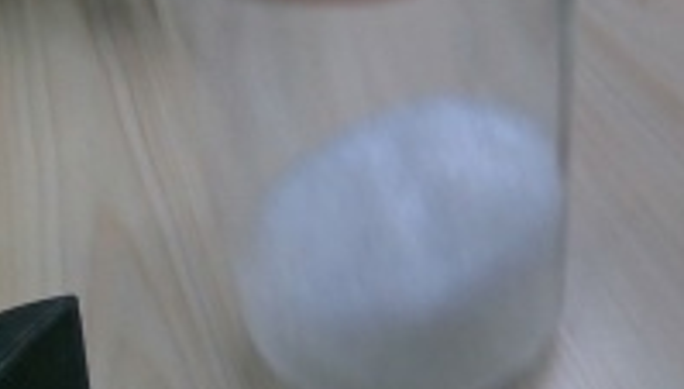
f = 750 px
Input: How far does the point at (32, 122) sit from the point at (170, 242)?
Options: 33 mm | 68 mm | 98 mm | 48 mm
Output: 68 mm
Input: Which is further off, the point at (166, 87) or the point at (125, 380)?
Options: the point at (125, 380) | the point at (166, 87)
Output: the point at (166, 87)
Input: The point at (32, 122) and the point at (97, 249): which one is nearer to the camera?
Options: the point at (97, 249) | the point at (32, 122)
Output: the point at (97, 249)
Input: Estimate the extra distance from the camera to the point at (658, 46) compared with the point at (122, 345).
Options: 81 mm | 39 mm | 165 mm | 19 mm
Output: 39 mm
